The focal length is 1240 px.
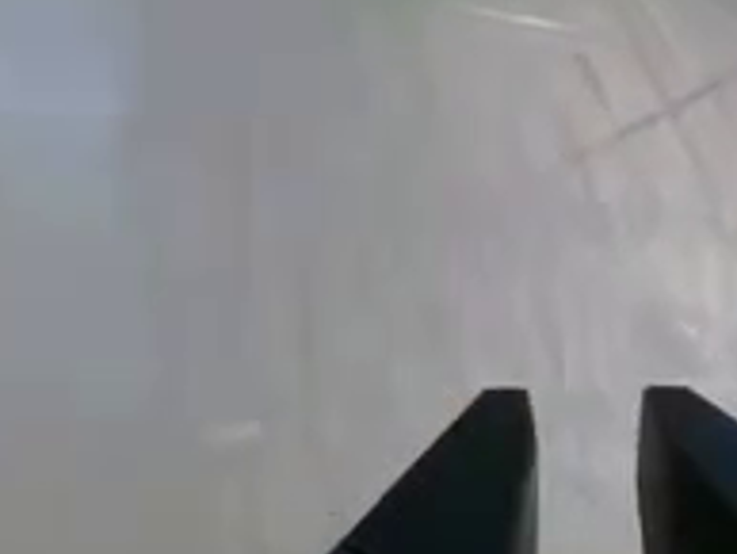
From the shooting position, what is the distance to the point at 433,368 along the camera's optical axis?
0.796ft

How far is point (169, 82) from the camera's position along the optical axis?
10.91 inches

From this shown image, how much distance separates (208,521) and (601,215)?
13.5cm

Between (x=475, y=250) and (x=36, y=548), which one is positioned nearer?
(x=36, y=548)

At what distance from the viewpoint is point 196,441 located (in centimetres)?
21.4

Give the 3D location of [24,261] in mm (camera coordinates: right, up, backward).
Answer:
(-60, 3, -228)

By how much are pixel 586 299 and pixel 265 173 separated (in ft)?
0.244

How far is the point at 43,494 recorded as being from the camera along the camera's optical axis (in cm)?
19.8

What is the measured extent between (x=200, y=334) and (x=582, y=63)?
16.0 cm

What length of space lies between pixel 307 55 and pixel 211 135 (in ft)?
0.144

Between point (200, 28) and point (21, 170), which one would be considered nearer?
point (21, 170)

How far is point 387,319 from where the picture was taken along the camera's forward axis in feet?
0.814

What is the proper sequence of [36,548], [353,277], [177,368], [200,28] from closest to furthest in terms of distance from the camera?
[36,548], [177,368], [353,277], [200,28]

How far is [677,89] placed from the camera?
35.1 centimetres

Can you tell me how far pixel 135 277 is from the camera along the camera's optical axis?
9.23 inches

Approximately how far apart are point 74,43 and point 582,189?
0.397 ft

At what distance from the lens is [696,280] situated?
291 mm

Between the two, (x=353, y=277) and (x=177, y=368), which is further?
(x=353, y=277)

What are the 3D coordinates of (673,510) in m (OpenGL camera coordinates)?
(0.024, -0.018, -0.097)

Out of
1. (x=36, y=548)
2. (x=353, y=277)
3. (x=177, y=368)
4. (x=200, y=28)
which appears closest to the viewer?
(x=36, y=548)

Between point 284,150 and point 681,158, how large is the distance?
0.114 metres

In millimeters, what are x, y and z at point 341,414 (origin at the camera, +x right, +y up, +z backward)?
(-4, -25, -228)

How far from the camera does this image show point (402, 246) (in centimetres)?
26.5
